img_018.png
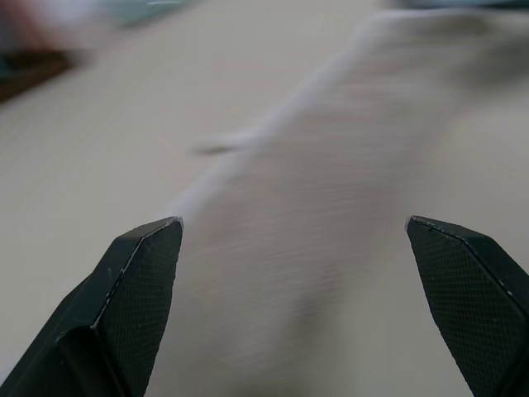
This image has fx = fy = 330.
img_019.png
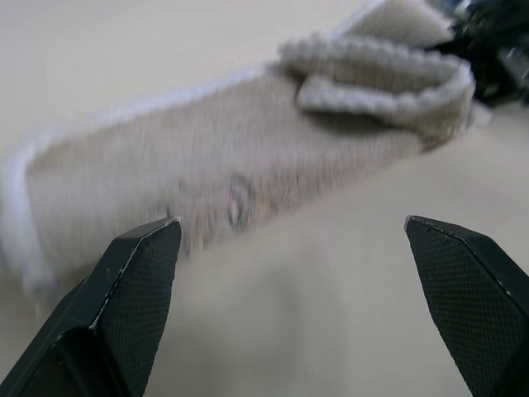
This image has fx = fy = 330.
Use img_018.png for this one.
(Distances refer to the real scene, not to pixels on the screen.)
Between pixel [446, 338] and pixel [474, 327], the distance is 13 millimetres.
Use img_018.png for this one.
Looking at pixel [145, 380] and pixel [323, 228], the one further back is pixel [323, 228].
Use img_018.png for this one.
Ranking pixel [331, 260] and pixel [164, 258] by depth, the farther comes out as pixel [331, 260].
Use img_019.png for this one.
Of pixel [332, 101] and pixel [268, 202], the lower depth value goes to pixel [268, 202].
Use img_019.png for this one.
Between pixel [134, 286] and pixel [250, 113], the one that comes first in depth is pixel [134, 286].
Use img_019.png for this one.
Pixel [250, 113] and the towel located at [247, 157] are 40 millimetres apart.
